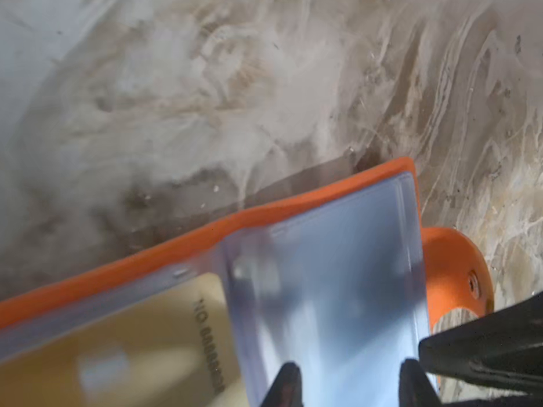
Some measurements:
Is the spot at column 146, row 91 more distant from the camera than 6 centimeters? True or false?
True.
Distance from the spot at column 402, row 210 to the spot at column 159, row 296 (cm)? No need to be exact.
8 centimeters.
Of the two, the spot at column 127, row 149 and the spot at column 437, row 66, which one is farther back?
The spot at column 437, row 66.
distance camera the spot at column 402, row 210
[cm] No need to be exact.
14 centimeters.
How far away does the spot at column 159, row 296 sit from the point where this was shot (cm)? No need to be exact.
10 centimeters.
